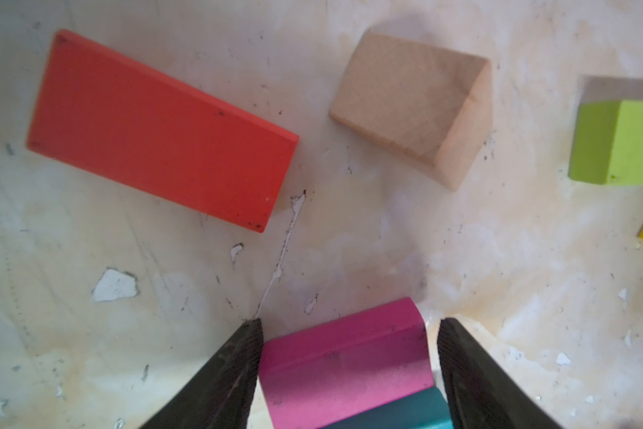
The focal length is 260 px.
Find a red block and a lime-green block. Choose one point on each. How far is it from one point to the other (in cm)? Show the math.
Red block: pixel (120, 121), depth ≈ 6.5 cm
Lime-green block: pixel (639, 142), depth ≈ 9.6 cm
Offset in the image plane ≈ 16.7 cm
Depth offset = 9.6 - 6.5 = 3.1 cm
Total distance = √(offset in the image plane² + depth offset²) = √(16.7² + 3.1²) = 17.0 cm
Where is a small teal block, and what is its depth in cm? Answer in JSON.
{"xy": [419, 410], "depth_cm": 10.7}
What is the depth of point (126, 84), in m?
0.064
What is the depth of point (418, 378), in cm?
9.7
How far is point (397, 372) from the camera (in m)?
0.095
